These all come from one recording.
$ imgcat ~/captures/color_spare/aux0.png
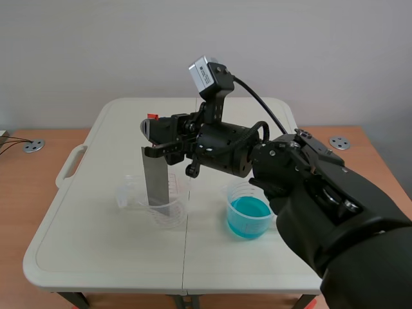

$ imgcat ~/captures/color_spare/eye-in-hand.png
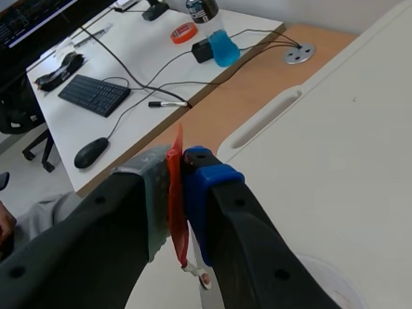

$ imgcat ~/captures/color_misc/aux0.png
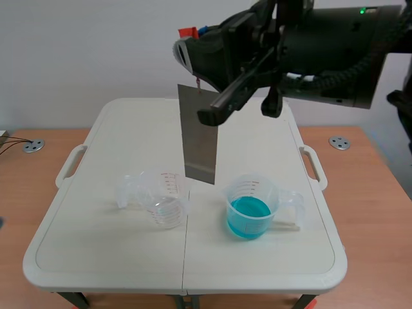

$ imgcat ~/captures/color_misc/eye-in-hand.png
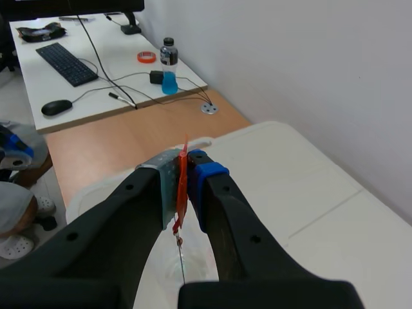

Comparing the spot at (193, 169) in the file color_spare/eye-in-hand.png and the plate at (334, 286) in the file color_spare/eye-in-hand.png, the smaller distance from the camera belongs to the spot at (193, 169) in the file color_spare/eye-in-hand.png.
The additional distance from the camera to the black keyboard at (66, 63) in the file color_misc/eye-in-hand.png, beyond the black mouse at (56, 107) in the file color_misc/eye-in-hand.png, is 23 cm.
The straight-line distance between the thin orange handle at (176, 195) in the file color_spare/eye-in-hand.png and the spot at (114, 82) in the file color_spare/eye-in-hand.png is 118 cm.
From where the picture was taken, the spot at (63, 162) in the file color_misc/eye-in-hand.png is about 79 cm away.
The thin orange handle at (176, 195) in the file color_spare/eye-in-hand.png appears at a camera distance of 12 cm.
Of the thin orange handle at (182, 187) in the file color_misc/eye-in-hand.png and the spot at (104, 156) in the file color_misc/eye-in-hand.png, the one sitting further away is the spot at (104, 156) in the file color_misc/eye-in-hand.png.
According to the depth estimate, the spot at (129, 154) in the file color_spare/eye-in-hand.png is 92 cm from the camera.
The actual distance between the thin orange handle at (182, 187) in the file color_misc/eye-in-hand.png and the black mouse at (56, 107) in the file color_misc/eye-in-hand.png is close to 99 cm.
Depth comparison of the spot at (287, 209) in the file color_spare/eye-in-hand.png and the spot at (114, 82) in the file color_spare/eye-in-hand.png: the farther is the spot at (114, 82) in the file color_spare/eye-in-hand.png.
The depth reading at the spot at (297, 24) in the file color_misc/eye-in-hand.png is 67 cm.
